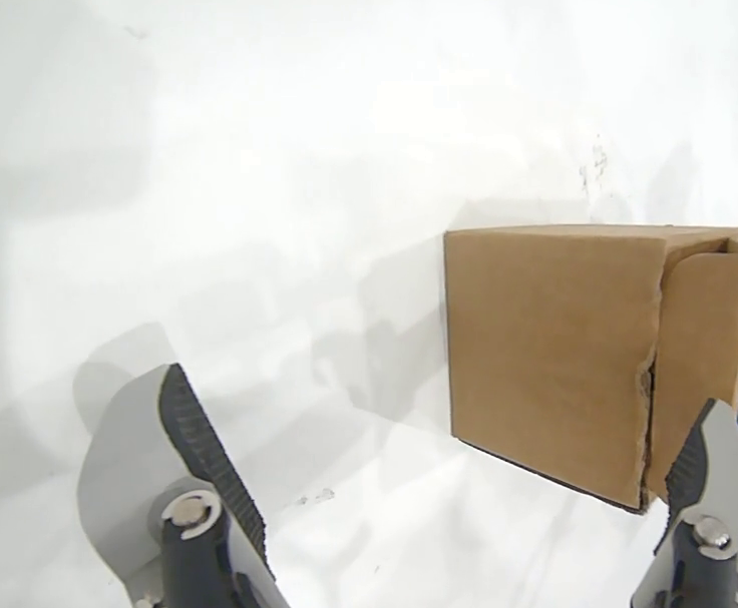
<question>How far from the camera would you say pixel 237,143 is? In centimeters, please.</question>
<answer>13.3 centimeters</answer>
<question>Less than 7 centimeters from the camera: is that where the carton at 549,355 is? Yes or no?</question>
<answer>no</answer>
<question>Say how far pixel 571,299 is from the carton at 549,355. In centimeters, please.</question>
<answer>1.9 centimeters</answer>
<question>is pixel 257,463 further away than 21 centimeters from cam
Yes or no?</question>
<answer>no</answer>
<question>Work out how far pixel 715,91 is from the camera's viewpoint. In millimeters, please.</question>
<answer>288 millimeters</answer>
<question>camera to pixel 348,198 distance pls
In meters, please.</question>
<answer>0.152 meters</answer>
